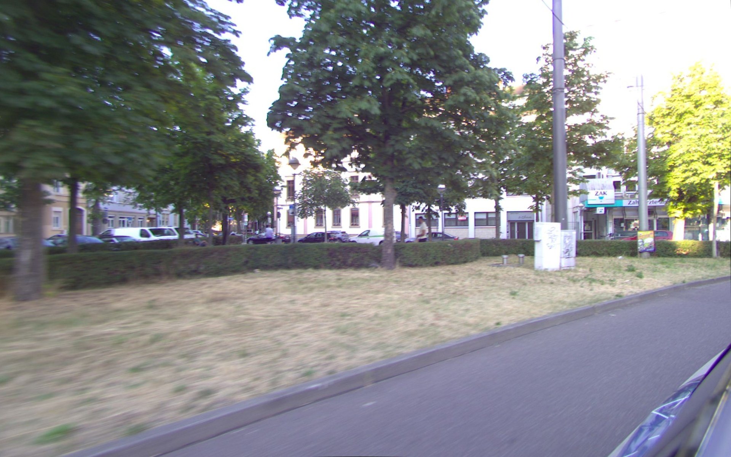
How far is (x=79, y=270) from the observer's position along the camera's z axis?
794 centimetres

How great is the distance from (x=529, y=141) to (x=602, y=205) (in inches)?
957

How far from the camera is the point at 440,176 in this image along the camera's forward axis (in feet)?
36.6

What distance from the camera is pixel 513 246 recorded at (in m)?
17.2

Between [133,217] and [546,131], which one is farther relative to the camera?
[133,217]

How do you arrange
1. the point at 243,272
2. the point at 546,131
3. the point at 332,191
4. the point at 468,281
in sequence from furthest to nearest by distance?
the point at 332,191 > the point at 546,131 > the point at 243,272 > the point at 468,281

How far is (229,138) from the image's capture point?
17611mm

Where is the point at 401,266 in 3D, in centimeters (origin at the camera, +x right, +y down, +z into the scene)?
(133, 130, 1215)

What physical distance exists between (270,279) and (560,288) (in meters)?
6.31

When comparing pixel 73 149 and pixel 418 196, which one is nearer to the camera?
pixel 73 149

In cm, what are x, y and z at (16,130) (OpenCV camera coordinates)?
(-462, -121, 508)

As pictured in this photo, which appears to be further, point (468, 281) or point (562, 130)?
point (562, 130)

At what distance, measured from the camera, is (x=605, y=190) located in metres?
32.6

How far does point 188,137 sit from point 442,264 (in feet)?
37.8

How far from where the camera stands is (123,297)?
263 inches

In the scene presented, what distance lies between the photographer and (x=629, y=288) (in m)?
8.26

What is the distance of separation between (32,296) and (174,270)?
3309 millimetres

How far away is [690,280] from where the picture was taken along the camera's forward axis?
9433 millimetres

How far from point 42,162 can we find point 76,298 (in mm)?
2390

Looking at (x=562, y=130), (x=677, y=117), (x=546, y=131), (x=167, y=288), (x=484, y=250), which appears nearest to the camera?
(x=167, y=288)

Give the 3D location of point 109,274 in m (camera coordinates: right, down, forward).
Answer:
(-5.56, 1.07, 8.39)

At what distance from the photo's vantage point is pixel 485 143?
10.6 meters

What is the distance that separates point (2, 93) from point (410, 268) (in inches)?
362
